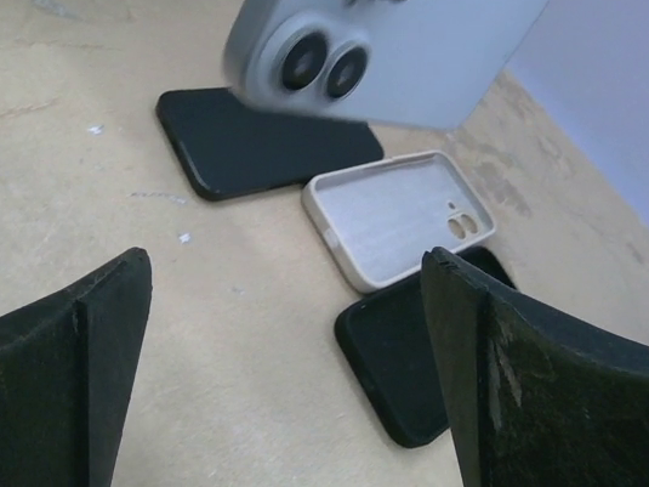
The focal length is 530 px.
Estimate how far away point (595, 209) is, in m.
0.505
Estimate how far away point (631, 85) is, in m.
0.536
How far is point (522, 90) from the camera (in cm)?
57.3
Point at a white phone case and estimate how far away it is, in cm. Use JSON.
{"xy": [397, 207], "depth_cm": 34.5}
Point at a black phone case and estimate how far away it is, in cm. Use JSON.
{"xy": [382, 340], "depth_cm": 27.9}
